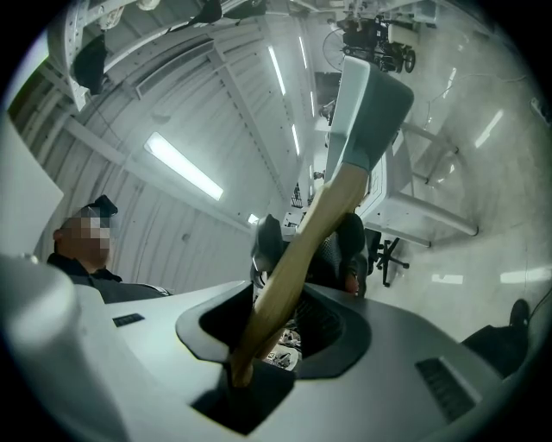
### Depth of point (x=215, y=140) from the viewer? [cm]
176.7 cm.

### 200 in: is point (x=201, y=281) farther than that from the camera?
No.

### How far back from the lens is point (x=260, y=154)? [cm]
289.2 cm.

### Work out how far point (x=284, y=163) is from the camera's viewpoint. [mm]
3969 mm.

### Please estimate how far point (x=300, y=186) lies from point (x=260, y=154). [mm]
2420 mm.

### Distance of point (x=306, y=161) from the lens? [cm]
477.1 cm.

